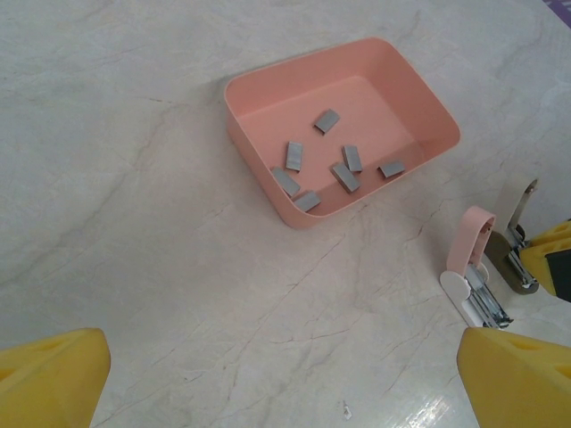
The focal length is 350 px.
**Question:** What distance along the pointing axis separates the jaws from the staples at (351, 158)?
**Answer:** Approx. 23.4 centimeters.

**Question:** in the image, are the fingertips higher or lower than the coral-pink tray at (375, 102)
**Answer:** In the image, the fingertips appear lower than the coral-pink tray at (375, 102).

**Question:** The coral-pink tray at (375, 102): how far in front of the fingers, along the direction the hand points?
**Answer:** Roughly 29.8 centimeters.

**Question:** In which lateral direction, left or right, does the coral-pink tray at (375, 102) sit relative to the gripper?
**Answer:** Looks like right.

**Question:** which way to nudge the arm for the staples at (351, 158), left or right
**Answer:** Right, that's it.

